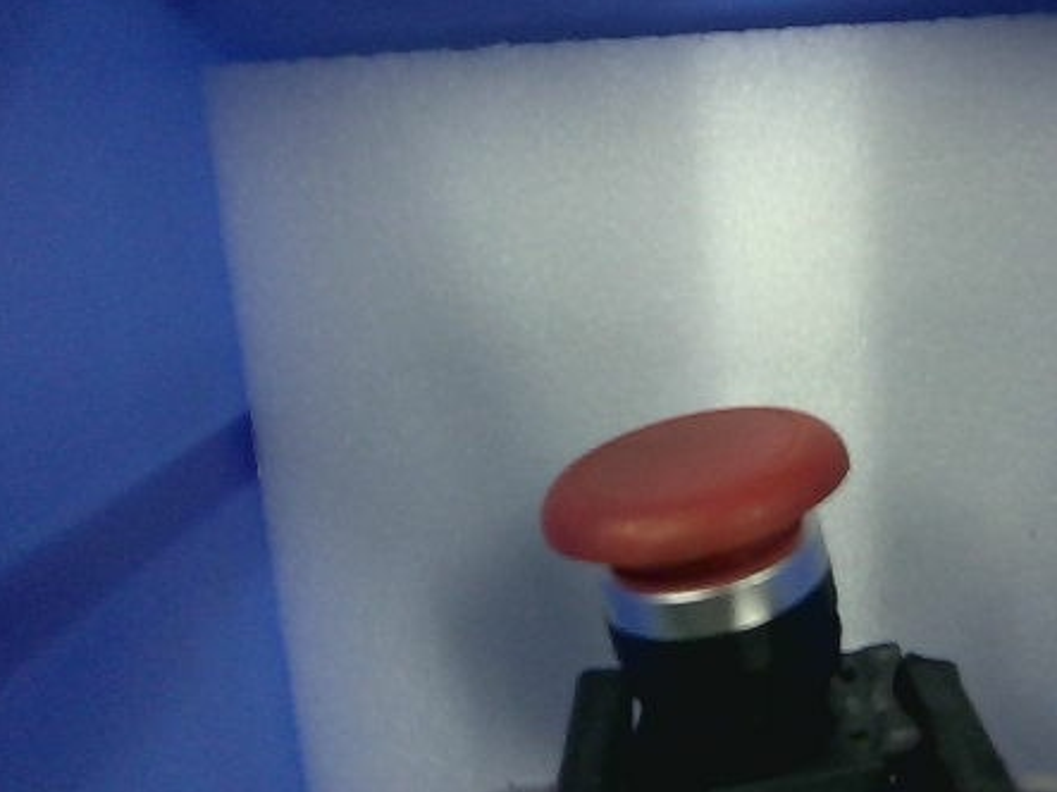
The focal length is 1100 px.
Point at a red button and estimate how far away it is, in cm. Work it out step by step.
Location: (695, 499)
Opposite edges: (545, 524), (842, 475)
Apparent span = sqrt((842 - 545)^2 + (524 - 475)^2) = 301 px
True span ≈ 4.0 cm
Distance from the camera = focal length * true span / apparent span = 1100 * 4.0 / 301 = 14.6 cm
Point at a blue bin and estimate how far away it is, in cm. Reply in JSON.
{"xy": [108, 757], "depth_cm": 13.9}
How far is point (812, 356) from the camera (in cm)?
17.5
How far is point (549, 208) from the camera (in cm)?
17.3
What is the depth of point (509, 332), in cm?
17.7
